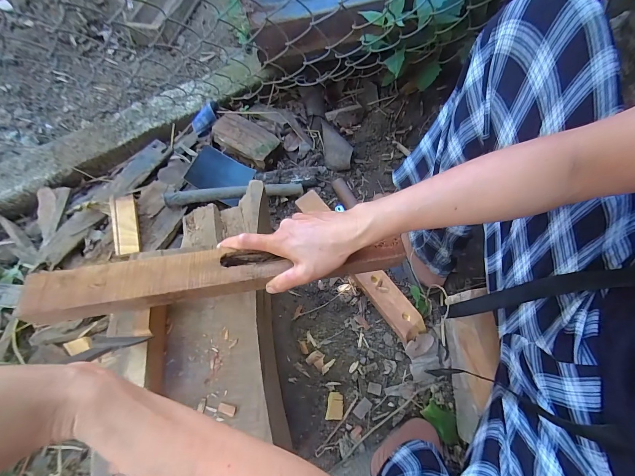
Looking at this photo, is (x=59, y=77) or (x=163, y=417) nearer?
(x=163, y=417)

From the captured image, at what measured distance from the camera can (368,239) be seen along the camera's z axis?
0.31 meters

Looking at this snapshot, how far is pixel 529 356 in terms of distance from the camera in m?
0.34

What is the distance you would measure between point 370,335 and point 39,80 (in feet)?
3.75

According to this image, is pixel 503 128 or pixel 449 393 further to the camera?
pixel 449 393

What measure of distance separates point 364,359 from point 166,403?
0.41 metres

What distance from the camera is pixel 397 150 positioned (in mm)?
710

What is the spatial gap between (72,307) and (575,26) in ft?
1.89

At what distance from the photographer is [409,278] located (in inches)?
23.72

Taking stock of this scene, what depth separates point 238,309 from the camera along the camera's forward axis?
401 millimetres

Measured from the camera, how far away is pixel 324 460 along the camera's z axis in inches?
19.50

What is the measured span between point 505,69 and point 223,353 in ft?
1.56

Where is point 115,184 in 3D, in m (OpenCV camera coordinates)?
(-0.419, -0.112, 0.606)

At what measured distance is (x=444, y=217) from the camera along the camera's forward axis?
0.967 ft

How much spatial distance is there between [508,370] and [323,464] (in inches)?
13.42

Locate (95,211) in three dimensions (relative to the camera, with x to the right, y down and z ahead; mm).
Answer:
(-430, -51, 565)

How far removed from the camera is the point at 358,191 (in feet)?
2.28

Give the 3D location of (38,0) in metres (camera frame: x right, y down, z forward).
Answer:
(-0.914, -0.780, 0.961)

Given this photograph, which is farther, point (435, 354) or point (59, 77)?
point (59, 77)

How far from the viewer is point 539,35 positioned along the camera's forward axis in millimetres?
290

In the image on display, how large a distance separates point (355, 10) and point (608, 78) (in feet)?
1.48

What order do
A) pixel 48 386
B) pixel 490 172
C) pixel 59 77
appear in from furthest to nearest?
pixel 59 77, pixel 490 172, pixel 48 386

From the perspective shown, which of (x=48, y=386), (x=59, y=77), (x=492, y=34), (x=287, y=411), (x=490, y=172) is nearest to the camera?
(x=48, y=386)
